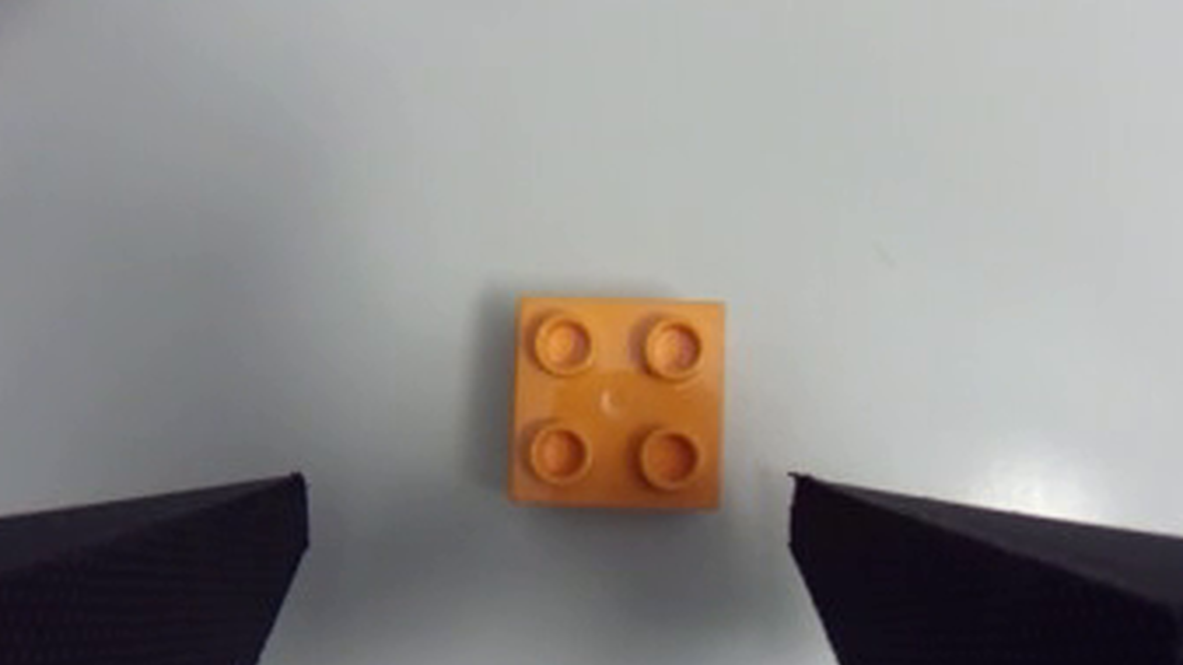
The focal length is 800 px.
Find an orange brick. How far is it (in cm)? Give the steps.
Location: (617, 404)
Edge pixels: (513, 401), (723, 406)
Size in pixels = √((723 − 513)² + (406 − 401)²) = 210 px
Real size ≈ 3.1 cm
Depth = focal length × real size ÷ size in pixels = 800 × 3.1 ÷ 210 = 11.8 cm
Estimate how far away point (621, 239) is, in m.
0.142
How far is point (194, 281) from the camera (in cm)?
14.8
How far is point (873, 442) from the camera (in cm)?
13.1
